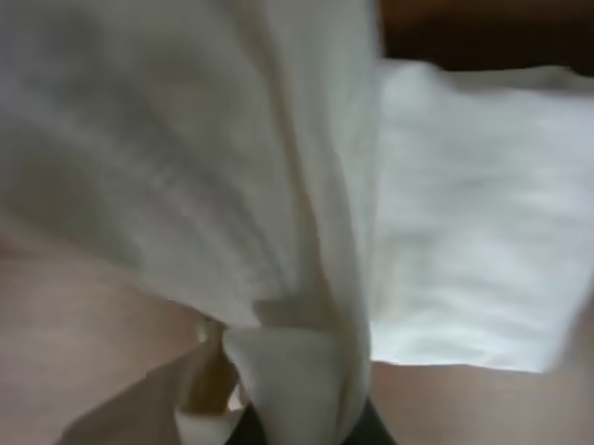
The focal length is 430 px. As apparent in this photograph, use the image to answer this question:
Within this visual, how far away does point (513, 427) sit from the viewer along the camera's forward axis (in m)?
0.31

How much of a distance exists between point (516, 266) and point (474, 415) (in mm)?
130

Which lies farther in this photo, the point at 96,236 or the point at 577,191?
the point at 96,236

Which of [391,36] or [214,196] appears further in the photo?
[214,196]

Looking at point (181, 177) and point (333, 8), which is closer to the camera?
point (333, 8)

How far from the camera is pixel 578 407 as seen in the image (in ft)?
0.97

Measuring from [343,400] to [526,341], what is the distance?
246mm

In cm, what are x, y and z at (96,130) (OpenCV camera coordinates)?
(-10.1, -4.6, 21.9)

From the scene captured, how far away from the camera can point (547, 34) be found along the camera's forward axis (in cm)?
19.5

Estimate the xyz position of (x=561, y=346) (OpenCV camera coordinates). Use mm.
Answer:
(175, 82, 273)

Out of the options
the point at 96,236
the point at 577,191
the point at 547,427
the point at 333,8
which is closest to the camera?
the point at 333,8

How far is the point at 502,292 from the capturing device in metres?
0.25

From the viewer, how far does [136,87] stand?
218 millimetres

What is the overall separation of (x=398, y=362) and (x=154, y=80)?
22.2cm

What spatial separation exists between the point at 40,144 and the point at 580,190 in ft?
0.94

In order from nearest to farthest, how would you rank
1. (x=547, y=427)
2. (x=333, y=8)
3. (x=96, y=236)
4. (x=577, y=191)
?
(x=333, y=8) → (x=577, y=191) → (x=96, y=236) → (x=547, y=427)

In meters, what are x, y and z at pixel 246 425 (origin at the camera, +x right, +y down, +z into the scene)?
(-0.007, 0.030, 0.063)

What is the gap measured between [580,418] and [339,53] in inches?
12.09

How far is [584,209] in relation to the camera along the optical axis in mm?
227

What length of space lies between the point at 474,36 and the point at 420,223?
0.10 meters

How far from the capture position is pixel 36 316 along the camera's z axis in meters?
0.29

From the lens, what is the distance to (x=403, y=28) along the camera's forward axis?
0.20m

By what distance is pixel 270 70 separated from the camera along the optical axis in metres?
0.20
